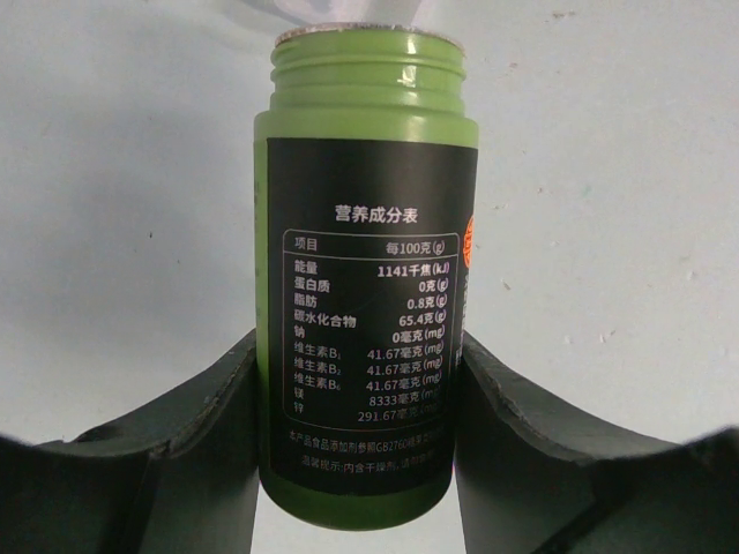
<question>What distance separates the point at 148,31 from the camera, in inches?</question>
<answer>8.1in</answer>
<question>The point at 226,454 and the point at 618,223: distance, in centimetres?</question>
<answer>17.1cm</answer>
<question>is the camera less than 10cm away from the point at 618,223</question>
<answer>Nope</answer>
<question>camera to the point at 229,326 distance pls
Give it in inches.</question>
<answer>8.3in</answer>
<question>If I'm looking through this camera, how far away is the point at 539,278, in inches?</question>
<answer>7.9in</answer>
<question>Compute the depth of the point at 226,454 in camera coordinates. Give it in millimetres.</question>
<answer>93mm</answer>
